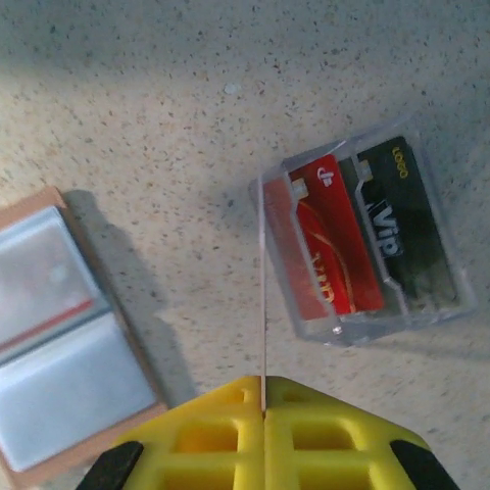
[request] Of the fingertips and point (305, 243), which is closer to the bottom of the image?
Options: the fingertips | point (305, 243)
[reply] the fingertips
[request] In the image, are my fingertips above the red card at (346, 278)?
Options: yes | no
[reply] no
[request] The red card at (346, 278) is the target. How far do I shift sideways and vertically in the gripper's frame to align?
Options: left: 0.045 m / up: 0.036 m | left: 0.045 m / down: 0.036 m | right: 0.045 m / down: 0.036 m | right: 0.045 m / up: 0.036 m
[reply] right: 0.045 m / down: 0.036 m
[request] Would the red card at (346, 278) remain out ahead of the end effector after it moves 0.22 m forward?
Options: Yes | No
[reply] No
